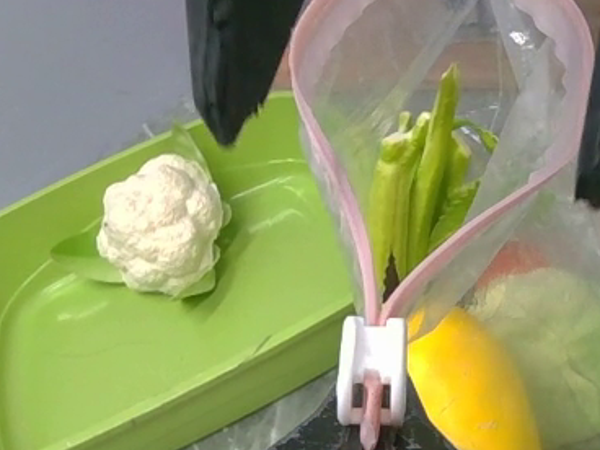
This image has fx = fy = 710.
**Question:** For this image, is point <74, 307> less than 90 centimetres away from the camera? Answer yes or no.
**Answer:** yes

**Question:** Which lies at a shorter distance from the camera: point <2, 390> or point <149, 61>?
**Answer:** point <2, 390>

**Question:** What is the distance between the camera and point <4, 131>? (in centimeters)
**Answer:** 74.5 centimetres

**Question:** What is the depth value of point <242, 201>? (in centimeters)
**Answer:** 66.9 centimetres

